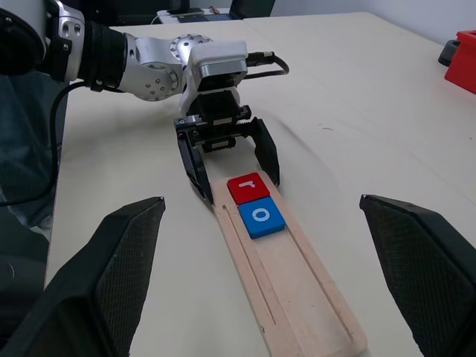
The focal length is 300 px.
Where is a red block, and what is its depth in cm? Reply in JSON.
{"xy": [247, 189], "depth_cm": 27.0}
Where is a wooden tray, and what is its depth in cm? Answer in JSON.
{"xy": [305, 317], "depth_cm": 19.9}
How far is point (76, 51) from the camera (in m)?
0.275
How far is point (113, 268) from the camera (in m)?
0.063
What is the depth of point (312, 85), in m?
0.466
